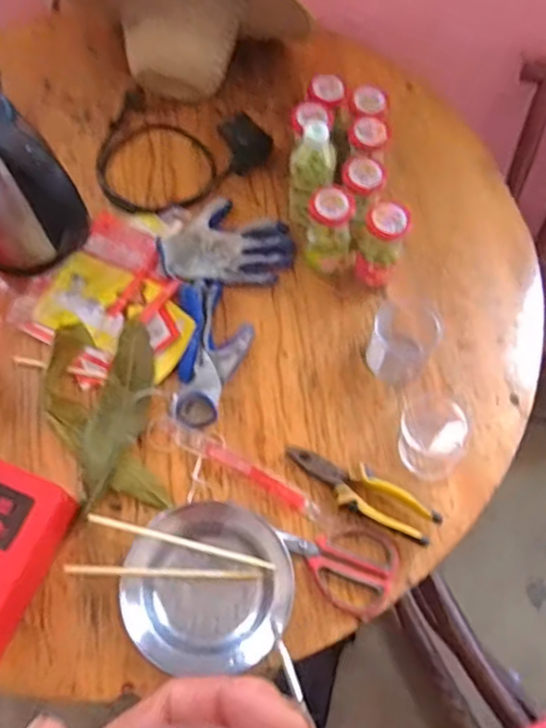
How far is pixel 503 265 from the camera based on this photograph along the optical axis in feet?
3.025

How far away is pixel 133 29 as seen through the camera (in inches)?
37.56

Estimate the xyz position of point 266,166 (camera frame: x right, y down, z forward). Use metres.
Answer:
(-0.011, -0.306, 1.005)

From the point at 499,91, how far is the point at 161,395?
80.7 cm

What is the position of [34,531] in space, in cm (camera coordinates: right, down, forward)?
(-26.3, 18.5, 69.2)

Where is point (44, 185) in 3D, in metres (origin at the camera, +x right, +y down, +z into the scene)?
(-0.280, -0.219, 0.797)

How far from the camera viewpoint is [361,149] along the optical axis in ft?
2.842

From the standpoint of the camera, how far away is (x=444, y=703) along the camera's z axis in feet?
3.849

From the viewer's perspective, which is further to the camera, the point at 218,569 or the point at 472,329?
the point at 472,329

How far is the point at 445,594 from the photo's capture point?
99.4cm

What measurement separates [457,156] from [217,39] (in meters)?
0.412

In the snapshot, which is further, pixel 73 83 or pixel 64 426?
pixel 73 83

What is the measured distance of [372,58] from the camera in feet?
3.546

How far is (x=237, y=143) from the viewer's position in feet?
3.262

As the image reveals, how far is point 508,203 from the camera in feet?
3.178

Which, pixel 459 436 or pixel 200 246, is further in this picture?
pixel 200 246

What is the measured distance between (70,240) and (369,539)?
1.823ft

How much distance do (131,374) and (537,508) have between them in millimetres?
964

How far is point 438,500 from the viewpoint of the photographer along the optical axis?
0.772 meters

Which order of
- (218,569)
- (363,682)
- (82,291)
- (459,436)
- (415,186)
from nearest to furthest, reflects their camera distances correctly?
(218,569), (459,436), (82,291), (415,186), (363,682)

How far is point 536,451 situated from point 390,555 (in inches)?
35.14

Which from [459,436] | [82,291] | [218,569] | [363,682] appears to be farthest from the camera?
[363,682]

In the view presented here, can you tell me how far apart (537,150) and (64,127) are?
2.713 feet
